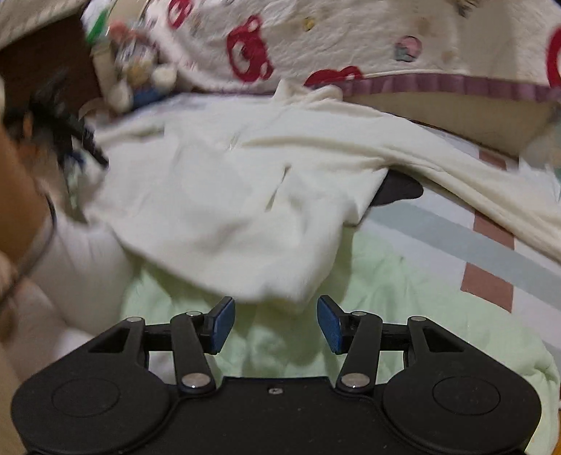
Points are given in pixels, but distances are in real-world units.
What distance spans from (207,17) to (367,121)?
0.788 m

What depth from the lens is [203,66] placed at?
955 mm

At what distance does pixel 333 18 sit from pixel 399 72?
0.230 metres

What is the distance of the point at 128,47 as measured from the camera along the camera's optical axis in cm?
87.9

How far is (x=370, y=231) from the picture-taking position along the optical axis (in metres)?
0.302

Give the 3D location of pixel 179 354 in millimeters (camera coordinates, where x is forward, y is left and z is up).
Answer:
(65, 28, -35)

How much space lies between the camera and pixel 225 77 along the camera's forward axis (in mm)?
917

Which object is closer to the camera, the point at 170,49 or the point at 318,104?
the point at 318,104

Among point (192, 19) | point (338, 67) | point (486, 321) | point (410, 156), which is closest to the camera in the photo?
point (486, 321)

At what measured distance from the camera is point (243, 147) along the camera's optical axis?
0.476 meters

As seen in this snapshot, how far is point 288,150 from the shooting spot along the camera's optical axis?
44.0 cm

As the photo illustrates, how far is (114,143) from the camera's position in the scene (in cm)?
64.6

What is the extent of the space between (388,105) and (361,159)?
0.341 metres

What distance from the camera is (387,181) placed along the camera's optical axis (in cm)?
37.5

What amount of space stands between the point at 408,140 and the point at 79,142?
56.3cm

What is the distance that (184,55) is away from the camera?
0.972m

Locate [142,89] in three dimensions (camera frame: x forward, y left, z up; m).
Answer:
(0.959, 0.591, 0.613)

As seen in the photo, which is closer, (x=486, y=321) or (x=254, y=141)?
(x=486, y=321)

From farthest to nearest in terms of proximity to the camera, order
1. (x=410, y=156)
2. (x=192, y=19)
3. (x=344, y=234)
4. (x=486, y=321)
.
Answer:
1. (x=192, y=19)
2. (x=410, y=156)
3. (x=344, y=234)
4. (x=486, y=321)

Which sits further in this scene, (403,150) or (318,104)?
(318,104)

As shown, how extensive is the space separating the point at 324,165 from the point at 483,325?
0.966 feet

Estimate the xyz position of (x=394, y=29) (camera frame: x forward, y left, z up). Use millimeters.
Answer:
(477, -270, 478)

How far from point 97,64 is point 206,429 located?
1.476 meters
